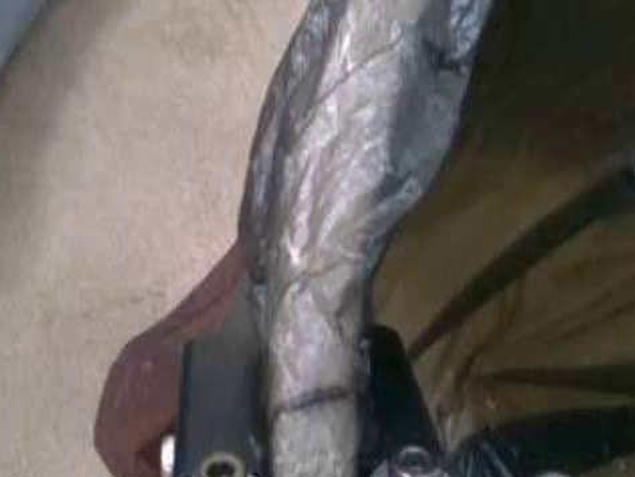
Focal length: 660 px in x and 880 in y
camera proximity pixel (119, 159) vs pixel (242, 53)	pixel (119, 159)
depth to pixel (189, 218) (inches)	22
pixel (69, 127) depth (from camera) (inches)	23
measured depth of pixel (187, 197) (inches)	23
